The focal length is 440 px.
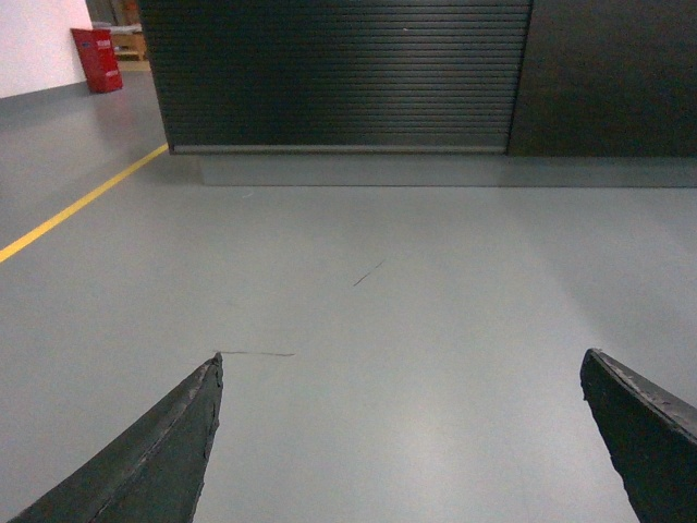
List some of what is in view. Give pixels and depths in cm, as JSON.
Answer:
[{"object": "checkout", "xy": [339, 71], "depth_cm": 159.2}]

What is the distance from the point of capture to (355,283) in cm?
123.0

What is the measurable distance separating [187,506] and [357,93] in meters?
1.695

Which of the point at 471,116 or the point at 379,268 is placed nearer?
the point at 379,268

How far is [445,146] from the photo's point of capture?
1.707 metres

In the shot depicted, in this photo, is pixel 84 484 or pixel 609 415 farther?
pixel 609 415

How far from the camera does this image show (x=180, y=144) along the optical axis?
69.14 inches

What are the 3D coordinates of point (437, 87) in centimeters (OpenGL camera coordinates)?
(29.2, 67.2, -160.5)

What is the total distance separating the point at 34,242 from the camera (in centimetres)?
145.9

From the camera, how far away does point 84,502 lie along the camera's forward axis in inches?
2.48

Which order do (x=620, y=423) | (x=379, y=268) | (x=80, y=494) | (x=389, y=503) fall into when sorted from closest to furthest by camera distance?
(x=80, y=494)
(x=620, y=423)
(x=389, y=503)
(x=379, y=268)

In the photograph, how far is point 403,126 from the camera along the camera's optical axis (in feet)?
5.502

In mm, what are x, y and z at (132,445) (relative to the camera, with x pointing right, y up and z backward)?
(-38, -30, -74)

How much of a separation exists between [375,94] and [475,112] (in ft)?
1.253

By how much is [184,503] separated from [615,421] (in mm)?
86

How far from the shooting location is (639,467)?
0.267ft

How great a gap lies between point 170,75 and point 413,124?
0.931 m

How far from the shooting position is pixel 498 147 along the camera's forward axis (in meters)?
1.701
